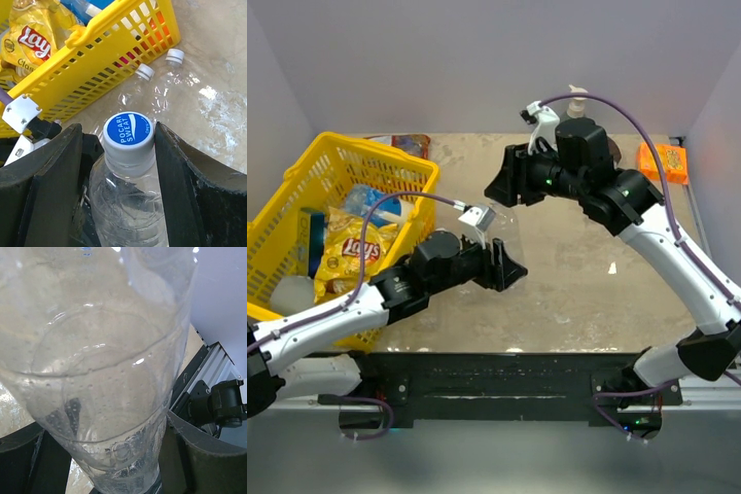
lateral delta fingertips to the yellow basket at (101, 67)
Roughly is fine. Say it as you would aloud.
Left: three centimetres
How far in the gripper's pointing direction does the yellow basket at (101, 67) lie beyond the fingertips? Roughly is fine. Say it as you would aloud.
Twenty-four centimetres
